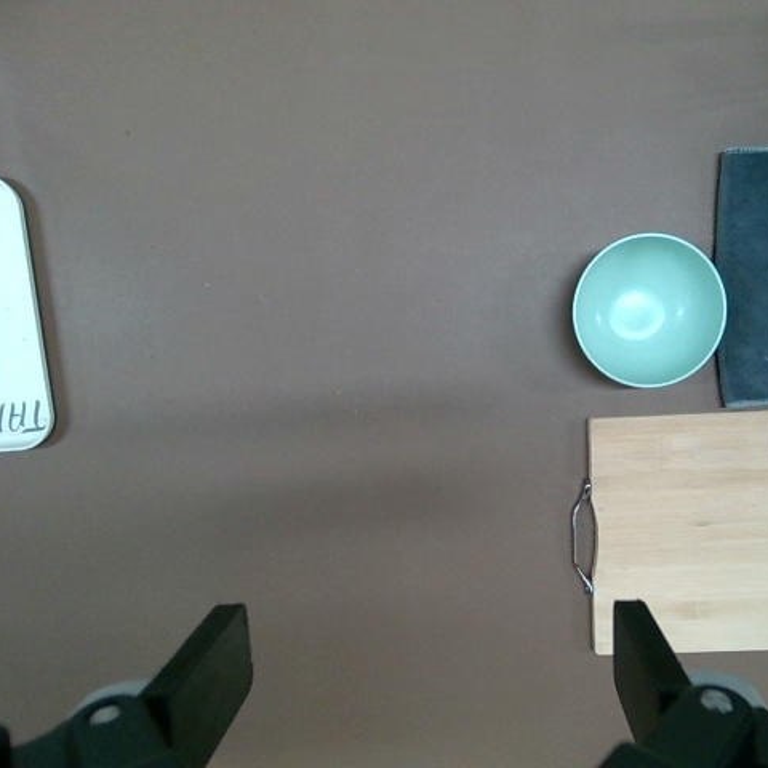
Prompt: Which side edge of the frame is the cutting board at (717,535) closest to: right or left?
[1] left
[2] right
Response: [2] right

Prompt: Would the test x < width / 2 evaluate to true for the cutting board at (717,535)?
[1] yes
[2] no
Response: [2] no

Prompt: Someone sharing the camera's viewpoint is told to glance toward the green bowl at (650,300). With 12 o'clock straight ahead, should they glance nearer 9 o'clock or 3 o'clock?
[1] 3 o'clock
[2] 9 o'clock
Response: [1] 3 o'clock

Prompt: Would rotating the camera to the left push the green bowl at (650,300) further from the centre of view?
[1] yes
[2] no
Response: [1] yes

